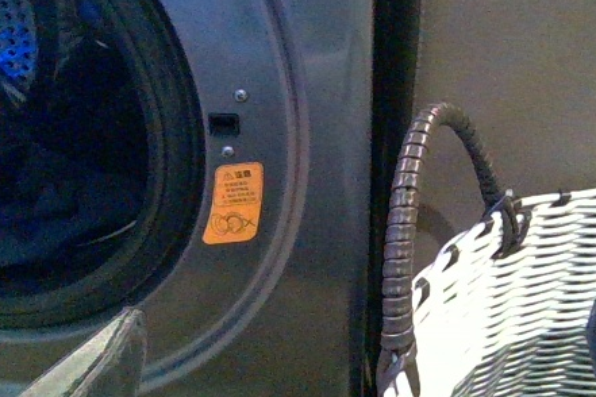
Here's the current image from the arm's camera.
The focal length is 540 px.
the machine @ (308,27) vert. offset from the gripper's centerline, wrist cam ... up: 0.002 m
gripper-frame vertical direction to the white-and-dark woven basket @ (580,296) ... down
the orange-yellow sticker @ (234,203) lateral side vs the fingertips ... left
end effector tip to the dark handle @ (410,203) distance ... 0.111 m
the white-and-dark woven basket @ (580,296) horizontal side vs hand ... right
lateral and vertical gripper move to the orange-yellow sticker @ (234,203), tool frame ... left: 0.058 m / down: 0.113 m
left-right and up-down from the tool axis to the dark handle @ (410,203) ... right: 0.030 m / down: 0.036 m
